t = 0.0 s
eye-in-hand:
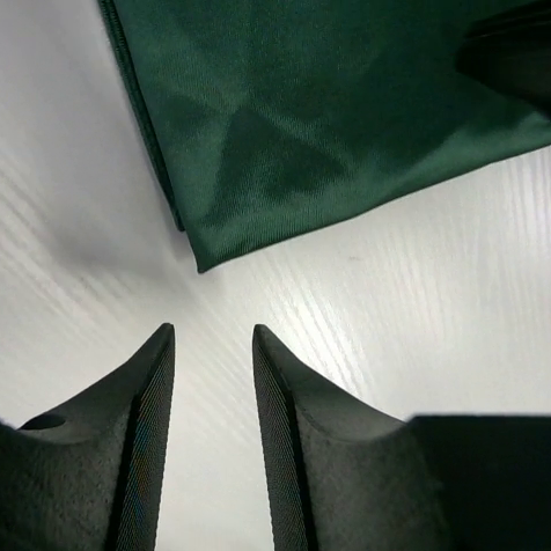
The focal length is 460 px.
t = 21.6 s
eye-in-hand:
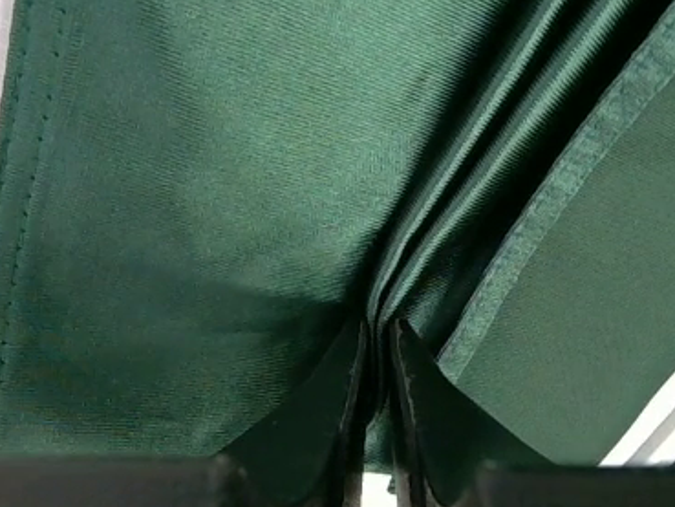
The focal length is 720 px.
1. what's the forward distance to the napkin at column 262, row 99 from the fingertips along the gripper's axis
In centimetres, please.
1.5 cm
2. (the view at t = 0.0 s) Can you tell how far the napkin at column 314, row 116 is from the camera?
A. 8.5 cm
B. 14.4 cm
B.
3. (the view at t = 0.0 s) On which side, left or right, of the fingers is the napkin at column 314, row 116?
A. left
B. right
B.
